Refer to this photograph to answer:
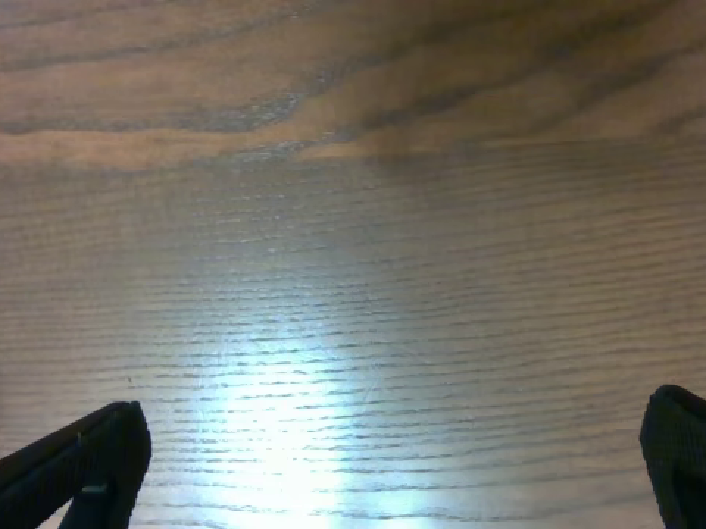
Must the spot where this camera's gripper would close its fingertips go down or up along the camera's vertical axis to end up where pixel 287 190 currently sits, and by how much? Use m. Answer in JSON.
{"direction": "up", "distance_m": 0.065}

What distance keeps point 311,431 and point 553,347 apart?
113 mm

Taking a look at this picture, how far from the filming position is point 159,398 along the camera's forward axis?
223 mm

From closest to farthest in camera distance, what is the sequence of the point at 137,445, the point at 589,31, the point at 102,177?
the point at 137,445 → the point at 589,31 → the point at 102,177

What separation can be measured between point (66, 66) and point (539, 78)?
0.193 metres

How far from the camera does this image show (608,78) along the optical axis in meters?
0.177

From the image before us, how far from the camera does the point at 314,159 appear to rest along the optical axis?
0.644ft

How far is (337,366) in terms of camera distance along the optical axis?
0.210 meters

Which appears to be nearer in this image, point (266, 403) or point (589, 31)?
point (589, 31)

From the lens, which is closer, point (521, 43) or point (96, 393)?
point (521, 43)

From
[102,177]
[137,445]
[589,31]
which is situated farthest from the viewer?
[102,177]

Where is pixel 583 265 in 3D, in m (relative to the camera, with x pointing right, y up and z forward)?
(0.094, 0.000, 0.190)

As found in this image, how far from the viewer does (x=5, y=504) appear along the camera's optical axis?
63 millimetres

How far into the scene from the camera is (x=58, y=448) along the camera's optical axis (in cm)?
7.3

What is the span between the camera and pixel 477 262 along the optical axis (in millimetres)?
195

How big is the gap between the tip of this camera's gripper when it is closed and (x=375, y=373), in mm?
115

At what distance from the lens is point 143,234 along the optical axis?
21.1 cm

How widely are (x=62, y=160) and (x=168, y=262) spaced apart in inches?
2.46

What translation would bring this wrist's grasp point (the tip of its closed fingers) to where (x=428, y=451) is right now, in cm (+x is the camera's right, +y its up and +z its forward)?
(2.9, -4.9, 11.6)

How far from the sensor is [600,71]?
0.177 m

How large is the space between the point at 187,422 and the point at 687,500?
20.0 cm

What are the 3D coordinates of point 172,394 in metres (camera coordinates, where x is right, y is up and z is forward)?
(-0.082, -0.059, 0.222)

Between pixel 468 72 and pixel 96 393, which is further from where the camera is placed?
pixel 96 393

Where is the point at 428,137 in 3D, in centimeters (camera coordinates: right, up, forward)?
(3.0, 5.1, 18.9)

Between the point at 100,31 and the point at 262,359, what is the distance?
0.152 metres

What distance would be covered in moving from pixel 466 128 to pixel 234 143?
9.5 centimetres

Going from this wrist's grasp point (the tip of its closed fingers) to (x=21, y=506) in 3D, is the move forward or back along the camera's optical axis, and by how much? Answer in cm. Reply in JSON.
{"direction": "back", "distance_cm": 2.9}
